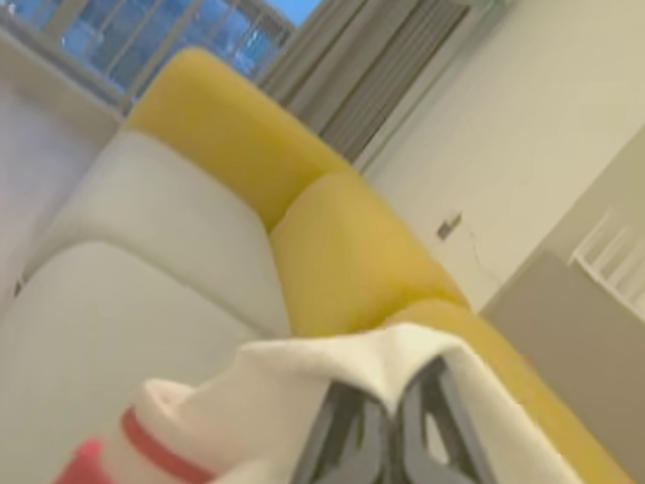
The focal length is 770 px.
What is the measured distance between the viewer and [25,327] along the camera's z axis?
108.8 cm

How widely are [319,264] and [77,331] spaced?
95.3 cm

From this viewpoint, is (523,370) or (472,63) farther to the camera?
(472,63)

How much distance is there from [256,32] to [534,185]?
177.1 cm

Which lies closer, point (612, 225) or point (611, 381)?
point (611, 381)

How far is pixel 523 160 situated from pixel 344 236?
0.566 meters

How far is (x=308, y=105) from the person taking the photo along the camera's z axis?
326.5cm

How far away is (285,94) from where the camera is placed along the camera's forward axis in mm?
3257

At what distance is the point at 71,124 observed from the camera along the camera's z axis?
3.203 m

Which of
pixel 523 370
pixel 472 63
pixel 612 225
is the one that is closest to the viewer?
pixel 523 370

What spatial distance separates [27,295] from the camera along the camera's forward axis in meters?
1.230

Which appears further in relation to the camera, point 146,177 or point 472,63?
point 472,63

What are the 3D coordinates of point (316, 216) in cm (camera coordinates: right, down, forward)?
(-1.8, -7.4, 226.5)

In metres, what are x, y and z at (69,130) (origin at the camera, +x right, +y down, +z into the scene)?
(-0.994, -0.439, 3.109)

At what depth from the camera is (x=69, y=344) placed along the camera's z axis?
1.050m

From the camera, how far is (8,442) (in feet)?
2.670

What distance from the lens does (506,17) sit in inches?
114.80

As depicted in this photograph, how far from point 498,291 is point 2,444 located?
4.180ft

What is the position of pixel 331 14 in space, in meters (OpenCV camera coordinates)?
(0.039, -0.937, 3.180)

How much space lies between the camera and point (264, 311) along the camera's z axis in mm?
1737

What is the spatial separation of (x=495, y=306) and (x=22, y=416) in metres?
1.202

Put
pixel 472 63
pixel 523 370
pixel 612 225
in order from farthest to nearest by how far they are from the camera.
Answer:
pixel 472 63 > pixel 612 225 > pixel 523 370

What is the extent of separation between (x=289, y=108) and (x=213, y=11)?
0.520 m
